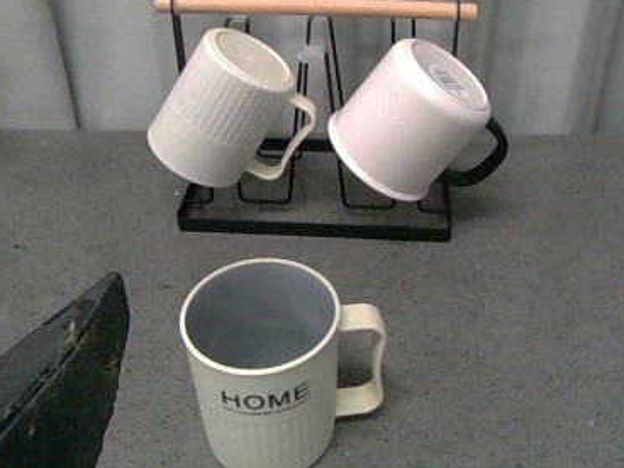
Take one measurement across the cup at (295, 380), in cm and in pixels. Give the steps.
True size ≈ 11.4 cm
Edges: (265, 258), (315, 461)
Apparent size = √((315 − 265)² + (461 − 258)²) = 209 px
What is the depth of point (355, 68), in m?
0.607
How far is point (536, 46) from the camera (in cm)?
66.9
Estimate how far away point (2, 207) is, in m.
0.585
